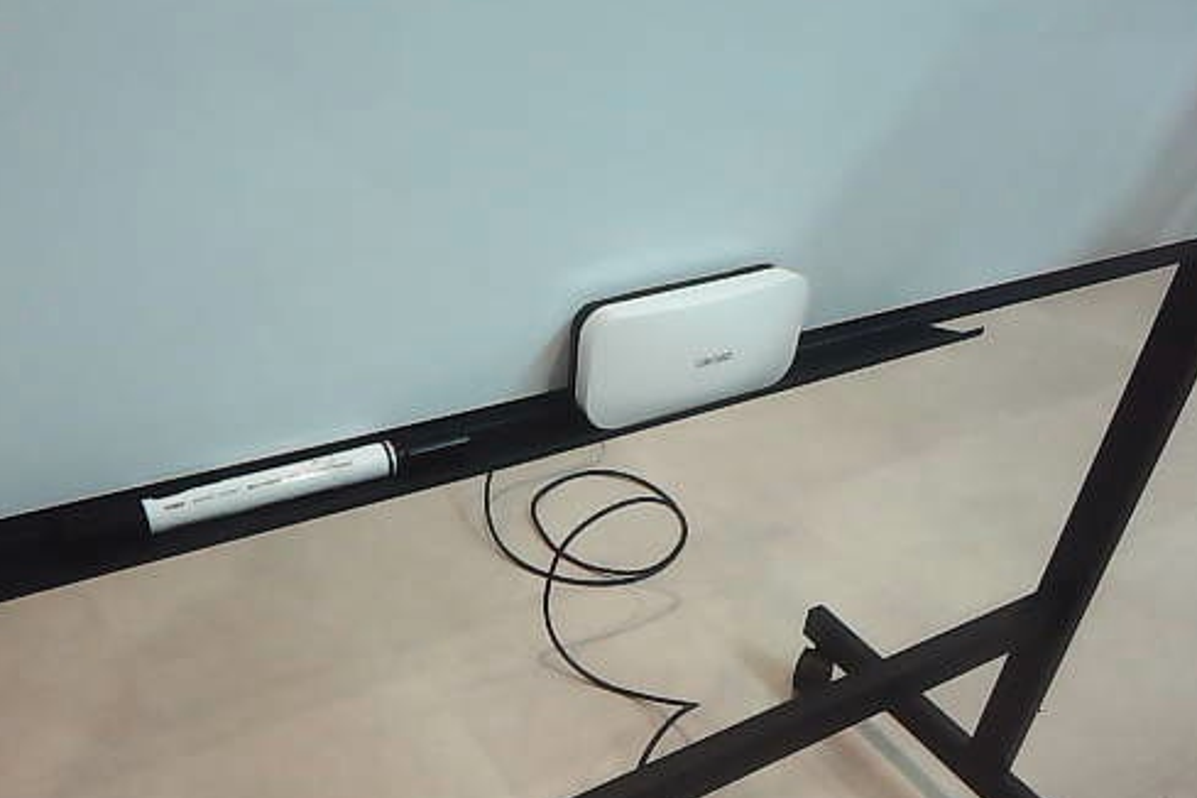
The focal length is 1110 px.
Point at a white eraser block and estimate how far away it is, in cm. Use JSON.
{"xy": [689, 346], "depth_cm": 53.3}
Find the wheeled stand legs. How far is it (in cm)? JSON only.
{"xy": [1017, 794], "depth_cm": 110.3}
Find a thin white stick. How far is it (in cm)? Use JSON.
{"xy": [268, 483], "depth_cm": 47.0}
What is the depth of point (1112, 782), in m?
1.268
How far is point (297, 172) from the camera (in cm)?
41.5
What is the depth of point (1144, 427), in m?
0.892
